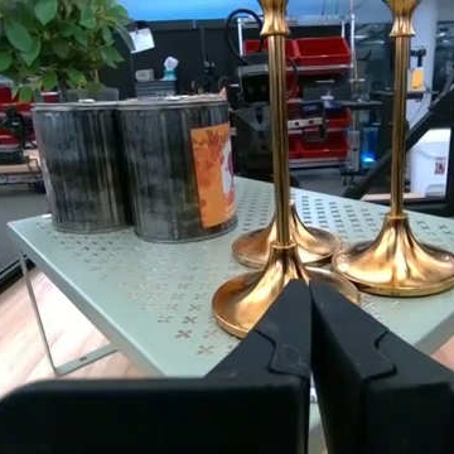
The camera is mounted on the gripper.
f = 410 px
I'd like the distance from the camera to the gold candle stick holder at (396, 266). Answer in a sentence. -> It's 19.8 centimetres away.
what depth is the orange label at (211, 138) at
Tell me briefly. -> Somewhere near 26.4 centimetres.
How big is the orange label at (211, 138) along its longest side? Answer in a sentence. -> I make the orange label at (211, 138) about 6.4 centimetres.
